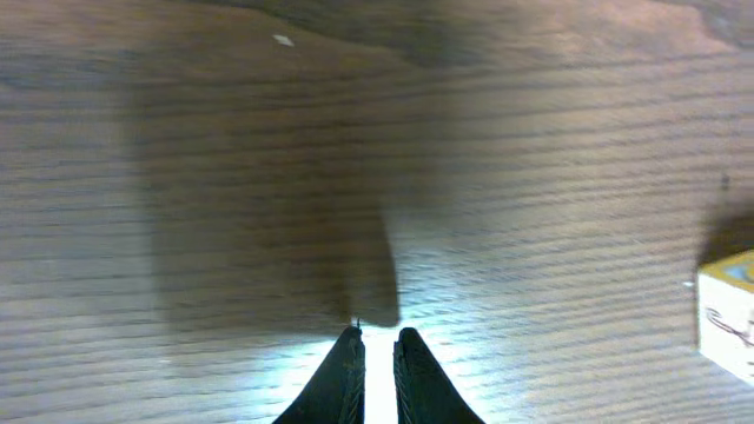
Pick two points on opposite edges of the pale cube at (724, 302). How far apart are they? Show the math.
Physical size ≈ 3.3 cm
Edge pixels: (724, 257), (724, 368)
Size in pixels = 368 - 257 = 111 px
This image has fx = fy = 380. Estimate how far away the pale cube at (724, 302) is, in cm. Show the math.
Depth = focal length * physical size / size in pixels = 380 * 3.3 / 111 = 11.3 cm
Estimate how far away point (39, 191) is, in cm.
8.3
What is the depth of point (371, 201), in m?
0.10
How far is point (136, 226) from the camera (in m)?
0.09
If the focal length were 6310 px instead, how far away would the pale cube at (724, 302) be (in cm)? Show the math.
Depth = focal length * physical size / size in pixels = 6310 * 3.3 / 111 = 187.6 cm
